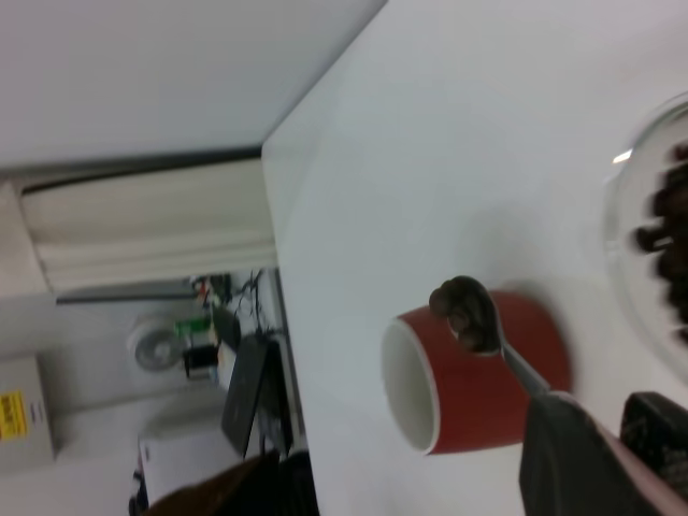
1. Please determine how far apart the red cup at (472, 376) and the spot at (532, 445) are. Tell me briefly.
Around 22.6 centimeters.
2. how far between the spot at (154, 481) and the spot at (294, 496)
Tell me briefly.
82.7 centimeters or so.
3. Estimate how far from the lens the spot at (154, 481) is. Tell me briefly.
About 262.1 centimeters from the camera.
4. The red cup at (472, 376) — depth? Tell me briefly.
About 34.2 centimeters.
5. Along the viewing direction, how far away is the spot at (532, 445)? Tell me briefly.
Approximately 12.0 centimeters.
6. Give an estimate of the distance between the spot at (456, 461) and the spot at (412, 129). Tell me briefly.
26.9 centimeters
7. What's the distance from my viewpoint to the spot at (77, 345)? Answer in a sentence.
The spot at (77, 345) sits about 281.6 centimeters away.
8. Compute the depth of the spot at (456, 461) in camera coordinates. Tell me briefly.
Estimated at 53.2 centimeters.
